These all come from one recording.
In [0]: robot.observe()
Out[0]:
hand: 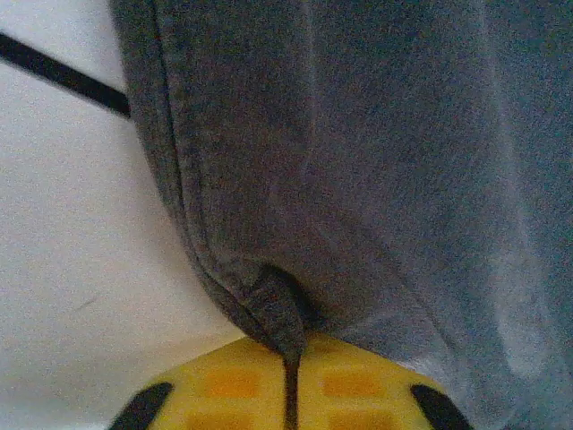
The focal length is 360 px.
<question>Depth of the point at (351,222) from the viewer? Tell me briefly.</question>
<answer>Close to 81 millimetres.</answer>
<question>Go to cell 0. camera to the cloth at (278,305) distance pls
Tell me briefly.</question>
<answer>About 76 millimetres from the camera.</answer>
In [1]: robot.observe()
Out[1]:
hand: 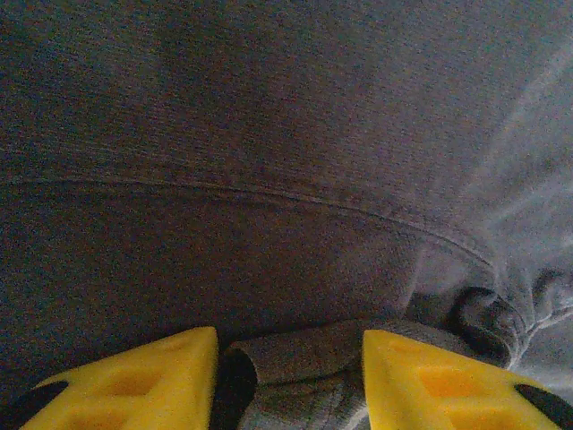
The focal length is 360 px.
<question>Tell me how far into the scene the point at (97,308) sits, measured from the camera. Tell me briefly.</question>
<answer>75 millimetres, roughly.</answer>
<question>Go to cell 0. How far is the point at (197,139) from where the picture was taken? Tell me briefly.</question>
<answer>It's roughly 64 millimetres from the lens.</answer>
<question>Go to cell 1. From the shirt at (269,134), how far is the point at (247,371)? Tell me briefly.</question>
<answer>58 millimetres or so.</answer>
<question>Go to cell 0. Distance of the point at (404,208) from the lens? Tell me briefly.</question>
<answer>It's about 85 millimetres away.</answer>
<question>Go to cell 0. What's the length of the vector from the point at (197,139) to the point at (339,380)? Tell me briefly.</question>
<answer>55 millimetres or so.</answer>
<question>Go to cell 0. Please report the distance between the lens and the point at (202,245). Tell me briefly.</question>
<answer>Depth: 69 millimetres.</answer>
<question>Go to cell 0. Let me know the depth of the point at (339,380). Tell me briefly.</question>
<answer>Looks like 72 millimetres.</answer>
